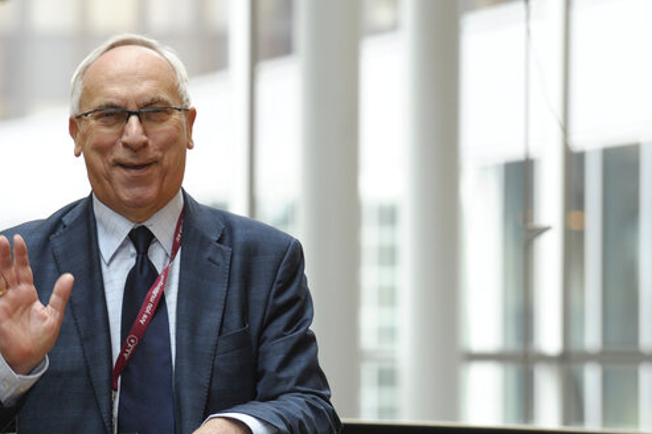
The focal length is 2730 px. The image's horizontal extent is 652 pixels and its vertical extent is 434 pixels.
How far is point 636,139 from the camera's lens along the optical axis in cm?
1655

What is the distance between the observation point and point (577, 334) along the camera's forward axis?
17.2 meters

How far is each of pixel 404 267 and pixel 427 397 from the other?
83cm

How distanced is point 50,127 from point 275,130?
1.39 meters

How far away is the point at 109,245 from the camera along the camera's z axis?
5.46 meters

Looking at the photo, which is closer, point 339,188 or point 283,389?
point 283,389

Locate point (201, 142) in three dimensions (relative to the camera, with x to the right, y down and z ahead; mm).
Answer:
(-750, -451, 16444)

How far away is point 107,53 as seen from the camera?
5.40 metres

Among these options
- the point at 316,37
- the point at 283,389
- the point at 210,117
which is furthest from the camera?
the point at 210,117

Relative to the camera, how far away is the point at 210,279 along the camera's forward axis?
17.5 feet

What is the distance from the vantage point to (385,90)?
1747 centimetres

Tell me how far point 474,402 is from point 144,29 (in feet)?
10.5

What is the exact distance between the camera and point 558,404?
668 inches

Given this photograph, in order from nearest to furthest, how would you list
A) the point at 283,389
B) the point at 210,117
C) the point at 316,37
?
the point at 283,389 < the point at 316,37 < the point at 210,117

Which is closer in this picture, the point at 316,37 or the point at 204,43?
the point at 316,37

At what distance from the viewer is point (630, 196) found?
55.8 ft

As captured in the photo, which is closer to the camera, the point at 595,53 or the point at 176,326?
the point at 176,326

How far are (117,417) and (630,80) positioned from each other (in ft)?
37.4

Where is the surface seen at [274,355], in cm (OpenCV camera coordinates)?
(-10, 27, 526)

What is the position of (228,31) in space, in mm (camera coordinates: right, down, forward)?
(-596, -1132, 16605)

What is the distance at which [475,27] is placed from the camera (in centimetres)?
1732

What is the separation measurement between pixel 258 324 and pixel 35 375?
57 centimetres

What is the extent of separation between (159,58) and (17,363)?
825 millimetres
